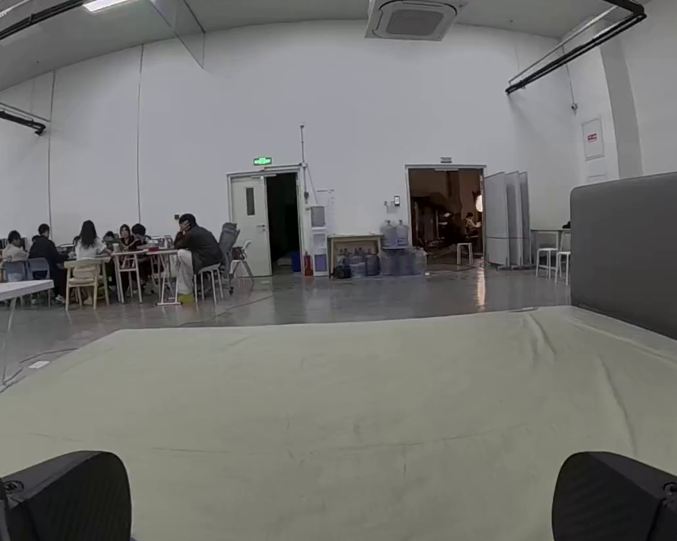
| 3D distance between pixel 160,397 and pixel 502,361 | 0.90 meters. |
| pixel 319,95 z distance from camera | 6.45 meters. |
| sensor-to-pixel 370,173 distance | 6.65 meters. |
| 3D distance between pixel 319,95 and pixel 393,113 | 1.41 meters. |
| depth of pixel 216,47 | 6.35 meters. |
| estimated depth of pixel 502,361 | 0.95 meters. |
| viewer distance to pixel 393,113 | 6.40 meters. |
